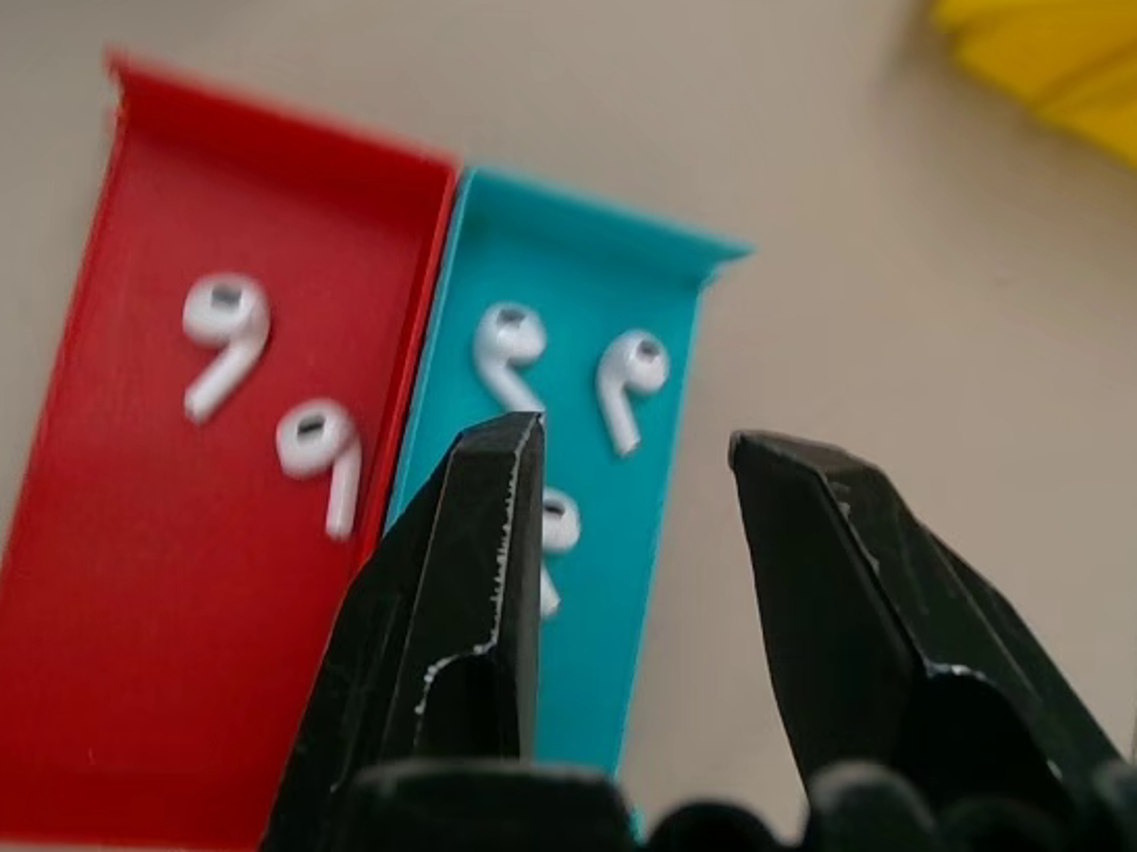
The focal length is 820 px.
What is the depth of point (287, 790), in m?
0.06
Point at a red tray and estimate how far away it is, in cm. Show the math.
Location: (173, 580)
Edges: (110, 842), (291, 116)
Size in the image = √((291 − 110)² + (842 − 116)²) = 748 px
Actual size ≈ 15.3 cm
Distance = focal length × actual size ÷ size in the image = 820 × 15.3 ÷ 748 = 16.8 cm
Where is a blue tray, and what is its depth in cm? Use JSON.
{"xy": [603, 269], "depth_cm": 22.0}
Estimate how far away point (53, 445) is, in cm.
18.0
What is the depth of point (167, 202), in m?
0.19
